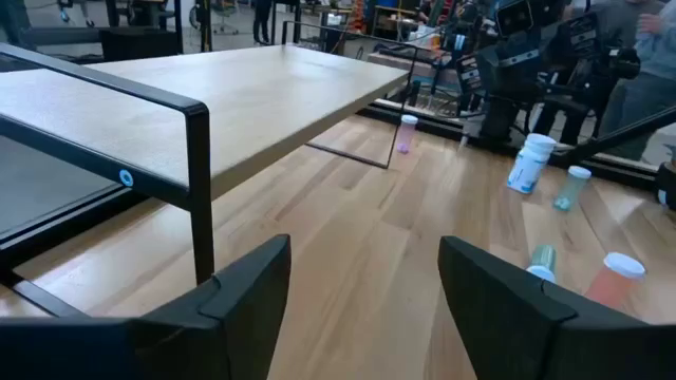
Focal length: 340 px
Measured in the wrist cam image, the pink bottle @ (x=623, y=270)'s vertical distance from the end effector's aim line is 0.10 m down.
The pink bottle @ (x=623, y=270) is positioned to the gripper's right.
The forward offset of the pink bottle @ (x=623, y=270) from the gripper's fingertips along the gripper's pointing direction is 0.15 m.
